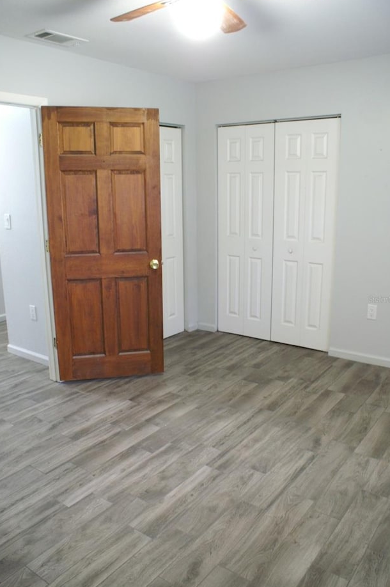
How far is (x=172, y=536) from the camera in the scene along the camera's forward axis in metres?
2.09

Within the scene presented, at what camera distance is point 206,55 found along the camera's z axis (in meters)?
3.57

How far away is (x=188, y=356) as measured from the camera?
4279 millimetres

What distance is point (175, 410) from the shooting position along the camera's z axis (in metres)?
3.26

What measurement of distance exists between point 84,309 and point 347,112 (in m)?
2.54

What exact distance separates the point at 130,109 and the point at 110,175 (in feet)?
1.58

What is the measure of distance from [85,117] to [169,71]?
110 centimetres

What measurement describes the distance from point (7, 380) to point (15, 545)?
190 centimetres

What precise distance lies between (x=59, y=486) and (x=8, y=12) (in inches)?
99.0

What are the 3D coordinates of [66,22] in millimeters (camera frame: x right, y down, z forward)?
(-736, -1557, 2830)

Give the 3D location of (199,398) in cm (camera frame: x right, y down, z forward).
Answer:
(3, 74, 344)

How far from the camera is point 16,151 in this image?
148 inches

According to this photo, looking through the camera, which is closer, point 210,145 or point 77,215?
point 77,215

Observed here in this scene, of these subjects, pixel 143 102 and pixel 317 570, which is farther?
pixel 143 102

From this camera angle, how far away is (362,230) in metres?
3.89

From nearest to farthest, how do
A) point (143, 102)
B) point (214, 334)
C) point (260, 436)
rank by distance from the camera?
point (260, 436) → point (143, 102) → point (214, 334)

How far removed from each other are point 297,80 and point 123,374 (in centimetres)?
276

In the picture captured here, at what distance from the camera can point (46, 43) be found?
3.29 metres

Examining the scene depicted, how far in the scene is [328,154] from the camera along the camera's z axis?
4.00 meters

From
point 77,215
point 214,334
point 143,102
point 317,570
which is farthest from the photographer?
point 214,334

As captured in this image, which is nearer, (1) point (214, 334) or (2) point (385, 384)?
(2) point (385, 384)

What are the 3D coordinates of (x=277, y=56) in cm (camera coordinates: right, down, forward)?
(61, -174, 360)

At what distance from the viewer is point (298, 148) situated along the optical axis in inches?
163
